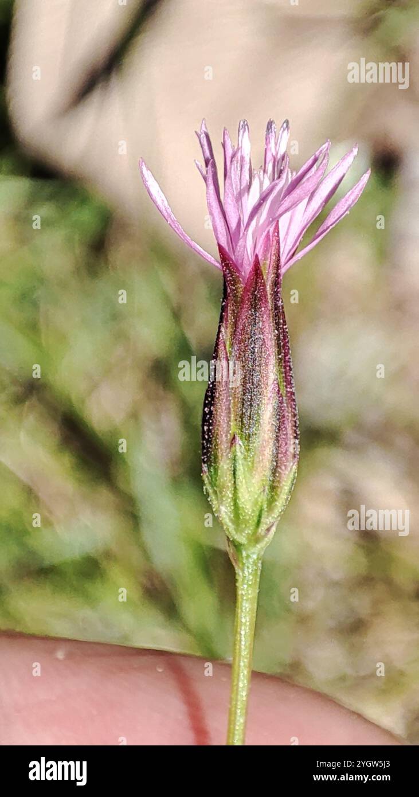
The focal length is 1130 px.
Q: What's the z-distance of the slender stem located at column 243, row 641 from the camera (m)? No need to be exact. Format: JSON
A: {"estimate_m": 0.06}
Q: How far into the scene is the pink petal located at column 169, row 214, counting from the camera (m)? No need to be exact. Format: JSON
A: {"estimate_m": 0.06}
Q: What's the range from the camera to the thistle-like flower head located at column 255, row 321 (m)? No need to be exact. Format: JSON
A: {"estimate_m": 0.05}
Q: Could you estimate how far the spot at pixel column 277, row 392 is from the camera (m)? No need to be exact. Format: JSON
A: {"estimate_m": 0.05}
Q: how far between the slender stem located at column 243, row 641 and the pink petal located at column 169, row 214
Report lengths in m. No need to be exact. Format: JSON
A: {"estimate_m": 0.02}
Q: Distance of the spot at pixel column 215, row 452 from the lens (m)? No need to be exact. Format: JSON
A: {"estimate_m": 0.05}
